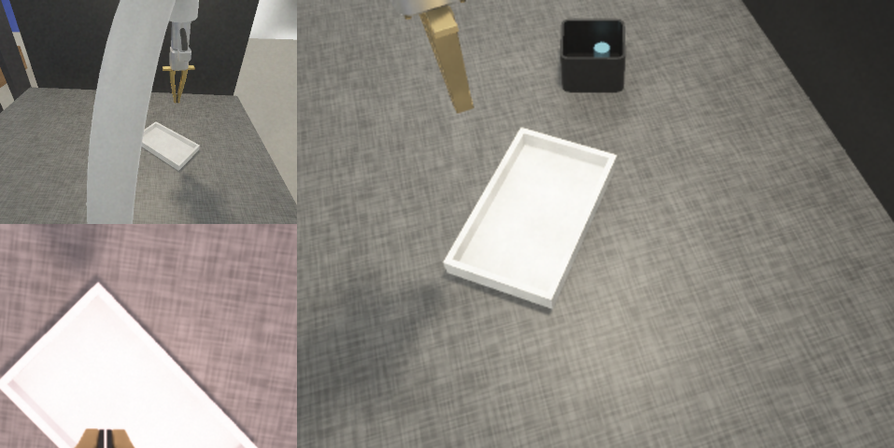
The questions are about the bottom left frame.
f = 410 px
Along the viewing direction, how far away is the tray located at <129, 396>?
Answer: About 40.1cm.
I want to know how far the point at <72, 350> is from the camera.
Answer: About 39.2cm.
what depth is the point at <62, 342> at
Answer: About 39.1cm.
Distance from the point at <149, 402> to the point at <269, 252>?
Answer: About 18.1cm.
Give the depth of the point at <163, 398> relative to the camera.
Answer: About 40.4cm.
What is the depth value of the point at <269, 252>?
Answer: About 39.8cm.
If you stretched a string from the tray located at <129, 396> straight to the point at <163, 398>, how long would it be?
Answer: About 3.3cm.
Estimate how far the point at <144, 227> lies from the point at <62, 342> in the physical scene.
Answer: About 13.4cm.
